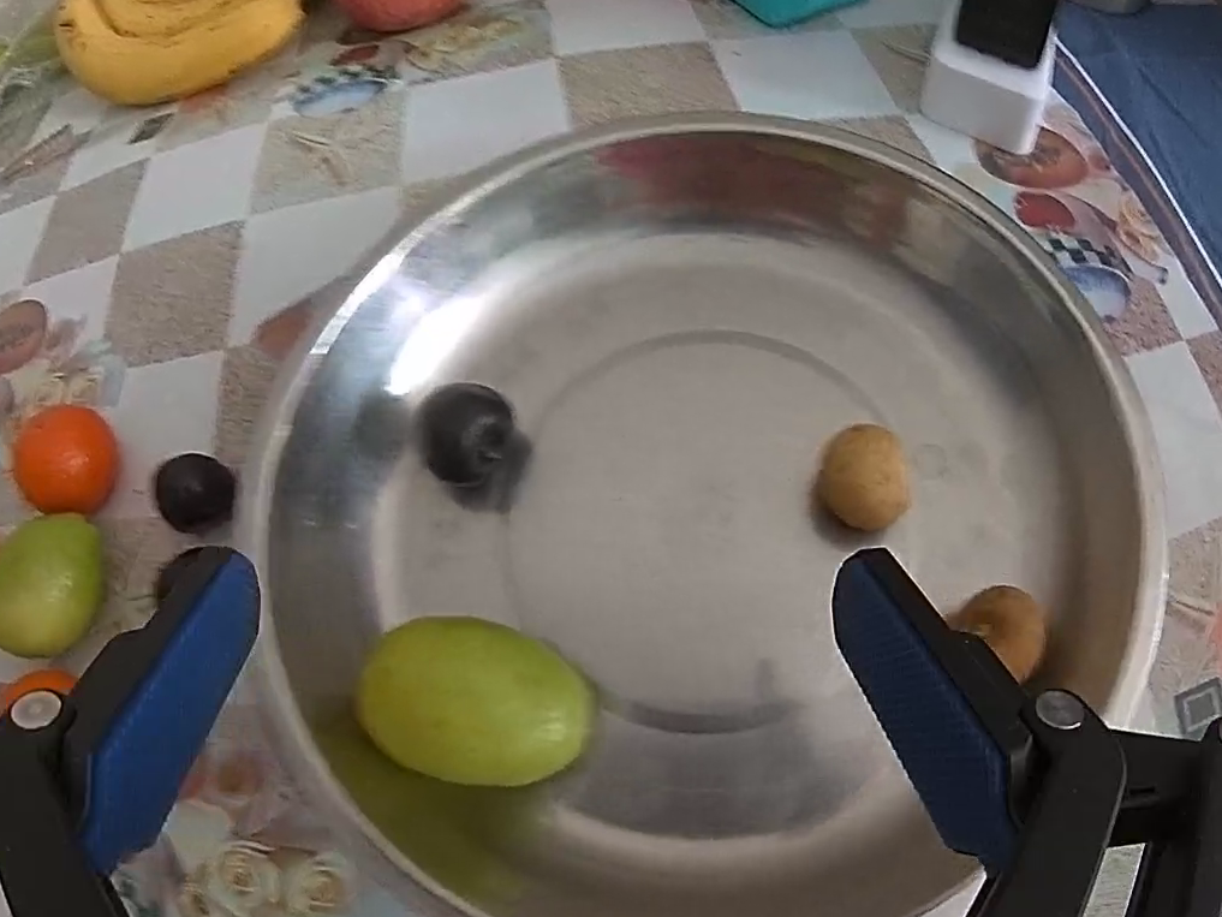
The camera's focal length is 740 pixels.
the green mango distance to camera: 14cm
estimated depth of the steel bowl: 15cm
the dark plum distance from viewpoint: 19cm
